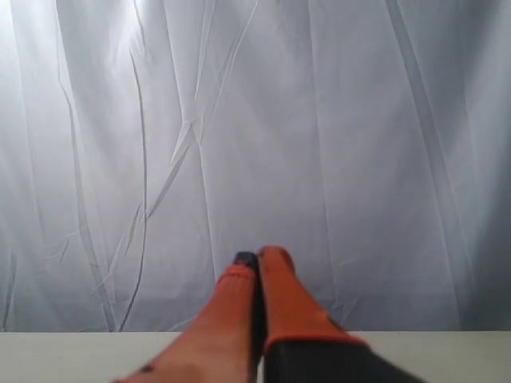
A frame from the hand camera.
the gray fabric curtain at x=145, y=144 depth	82.9 cm
